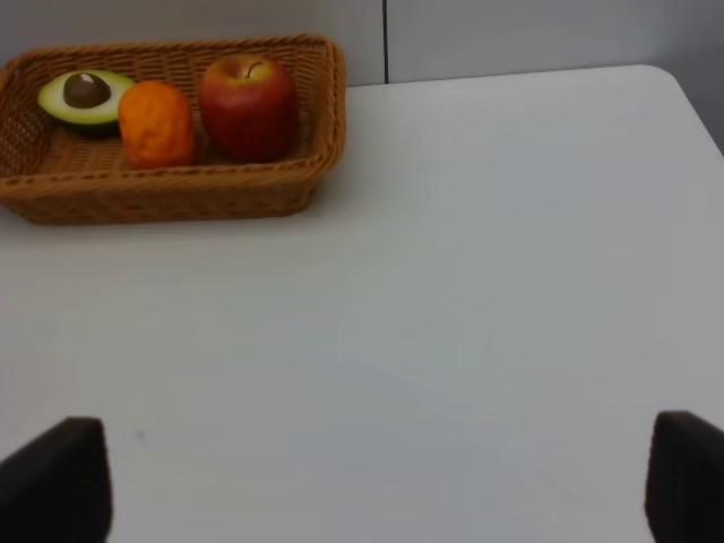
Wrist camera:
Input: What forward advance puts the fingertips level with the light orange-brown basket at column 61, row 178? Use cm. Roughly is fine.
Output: Estimated 39 centimeters.
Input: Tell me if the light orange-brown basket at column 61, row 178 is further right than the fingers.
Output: No
